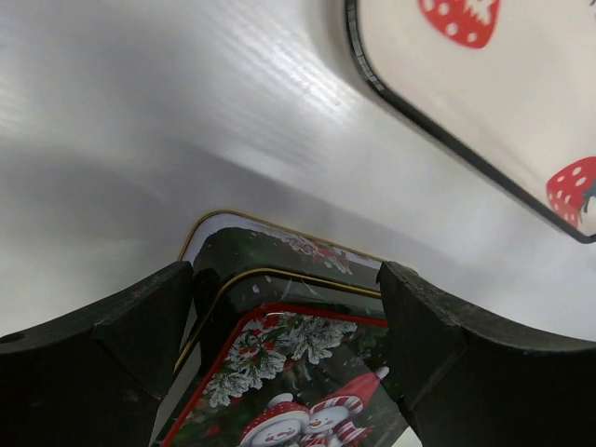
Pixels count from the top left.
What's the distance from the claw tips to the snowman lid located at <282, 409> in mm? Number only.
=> 61
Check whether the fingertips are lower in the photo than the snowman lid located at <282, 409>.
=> no
